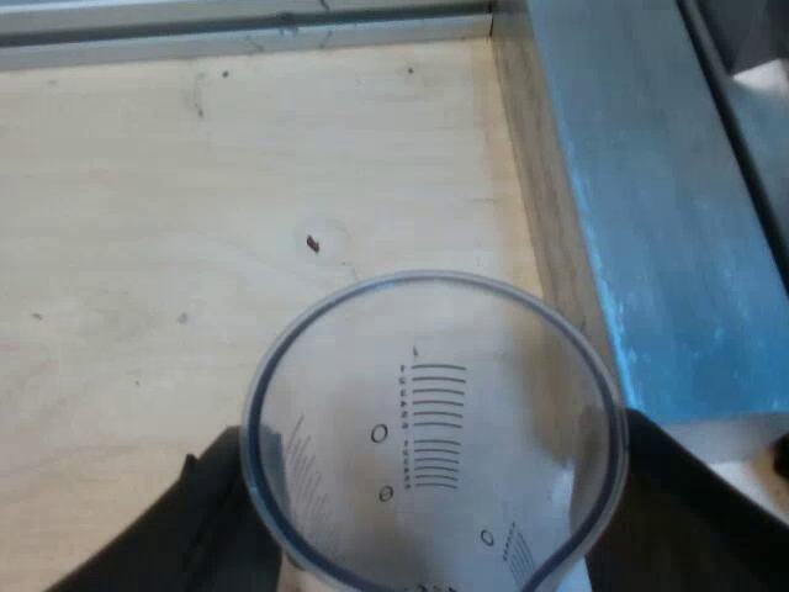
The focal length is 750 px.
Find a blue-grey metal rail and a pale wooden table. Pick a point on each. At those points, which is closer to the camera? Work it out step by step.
Blue-grey metal rail: pixel (641, 210), depth ≈ 21.1 cm
Pale wooden table: pixel (148, 185), depth ≈ 27.3 cm
Depths: 21.1 < 27.3
Closer: blue-grey metal rail
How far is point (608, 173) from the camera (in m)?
0.217
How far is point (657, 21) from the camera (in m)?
0.245
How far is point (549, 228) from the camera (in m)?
0.241
